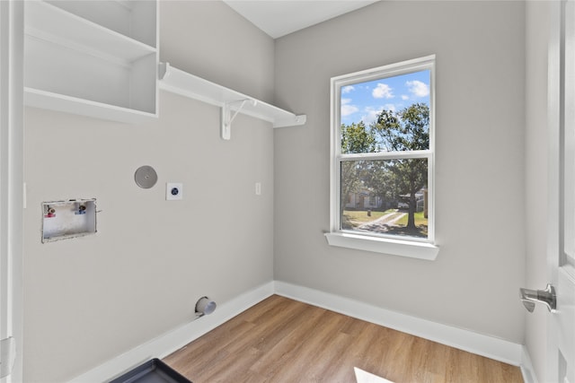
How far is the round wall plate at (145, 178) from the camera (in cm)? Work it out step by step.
Endpoints: (133, 177), (158, 177)
True size: about 15.7 cm
Apparent size = 158 - 133 = 25 px
Focal length: about 270 px
Distance = focal length * true size / apparent size = 270 * 15.7 / 25 = 169.6 cm
